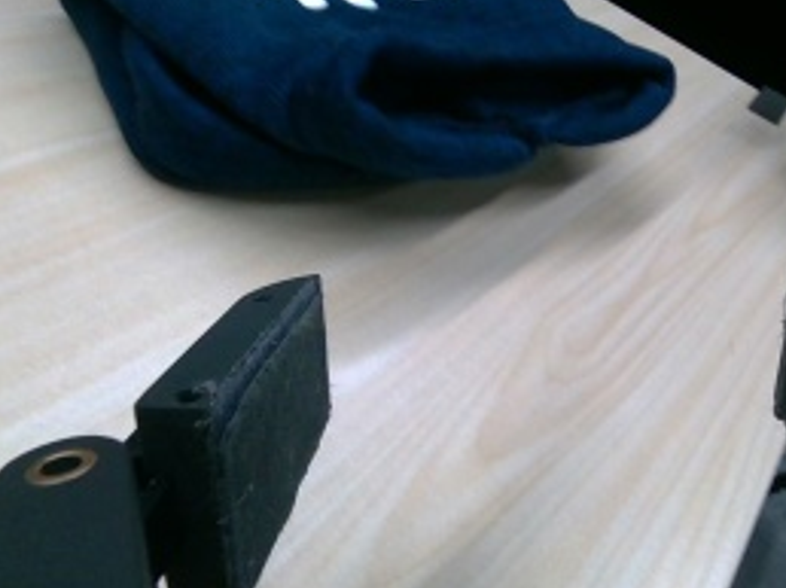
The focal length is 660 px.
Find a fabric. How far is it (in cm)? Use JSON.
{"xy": [327, 47], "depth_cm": 19.0}
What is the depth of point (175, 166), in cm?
19.7
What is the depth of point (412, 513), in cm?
15.2
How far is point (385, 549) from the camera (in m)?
0.144
